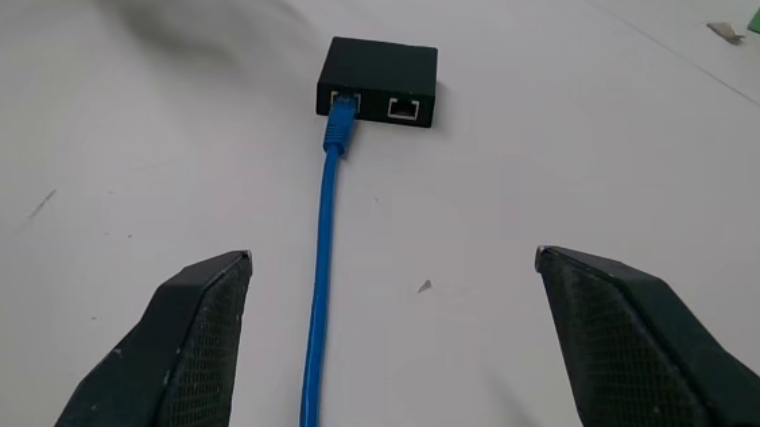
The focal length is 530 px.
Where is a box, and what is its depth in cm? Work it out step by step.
Location: (379, 82)
Edges: (321, 75), (436, 88)
Size in pixels = √((436 - 321)² + (88 - 75)²) = 116 px
Real size ≈ 5.4 cm
Depth = focal length × real size / size in pixels = 530 × 5.4 / 116 = 24.7 cm
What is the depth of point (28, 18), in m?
0.301
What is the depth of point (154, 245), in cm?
19.6
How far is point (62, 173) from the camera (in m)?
0.220
